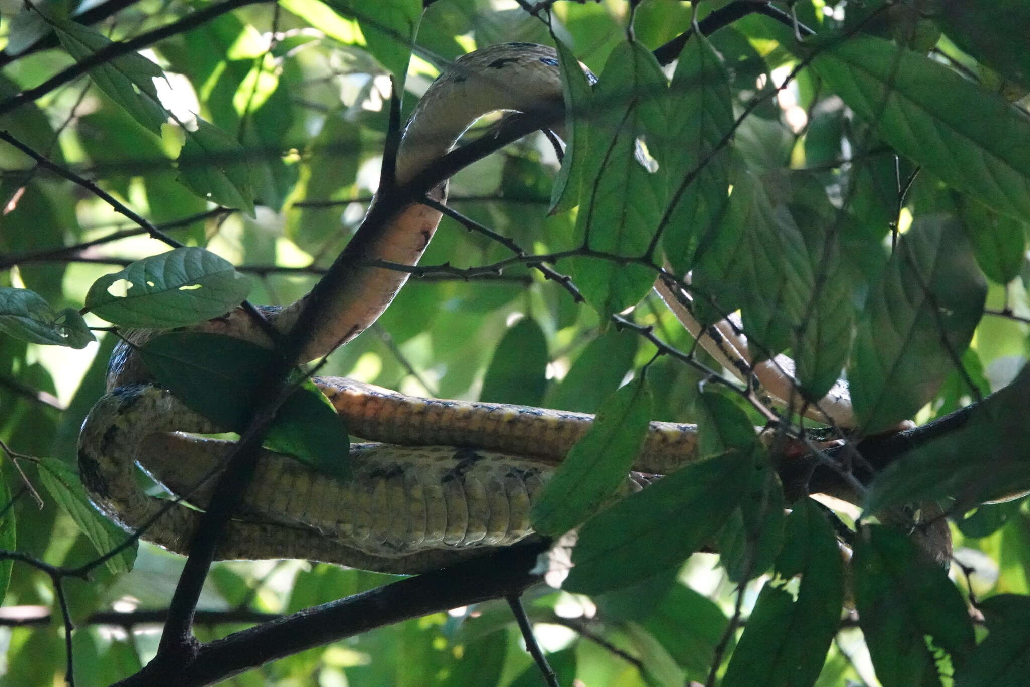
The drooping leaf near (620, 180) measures 3.6 cm across.
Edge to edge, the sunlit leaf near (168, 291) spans 3.4 cm.
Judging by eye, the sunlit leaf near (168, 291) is 66.2 cm from the camera.
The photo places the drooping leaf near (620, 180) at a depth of 62.8 cm.
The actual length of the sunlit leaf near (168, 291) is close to 7.8 cm.
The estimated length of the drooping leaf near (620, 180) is 12.6 cm.
